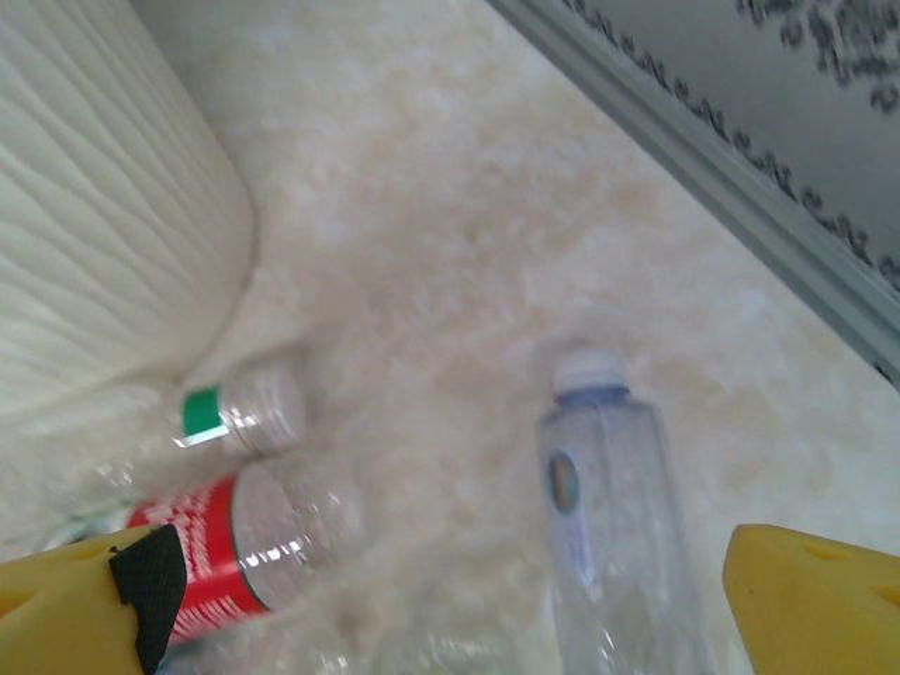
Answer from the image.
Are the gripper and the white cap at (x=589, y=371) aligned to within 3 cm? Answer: no
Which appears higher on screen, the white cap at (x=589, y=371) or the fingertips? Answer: the white cap at (x=589, y=371)
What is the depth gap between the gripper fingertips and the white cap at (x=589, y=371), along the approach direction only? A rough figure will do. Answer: roughly 15 cm
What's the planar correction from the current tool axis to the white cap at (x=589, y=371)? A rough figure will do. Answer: 6 cm right, 5 cm down
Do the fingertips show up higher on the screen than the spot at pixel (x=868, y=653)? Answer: yes
